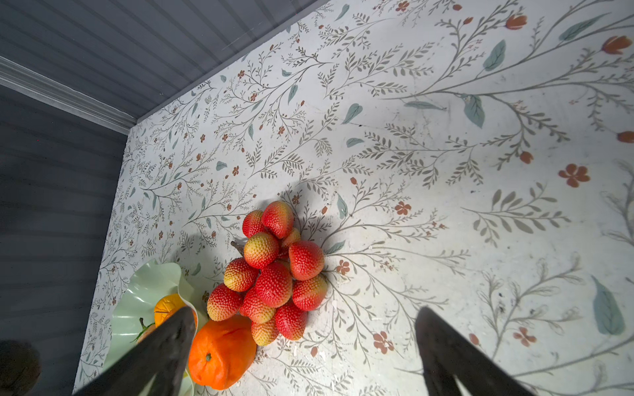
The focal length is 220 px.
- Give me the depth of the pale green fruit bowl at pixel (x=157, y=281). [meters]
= 0.374
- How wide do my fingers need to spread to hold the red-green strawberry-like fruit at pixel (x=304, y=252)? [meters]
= 0.036
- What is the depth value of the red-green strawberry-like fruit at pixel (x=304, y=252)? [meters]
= 0.228
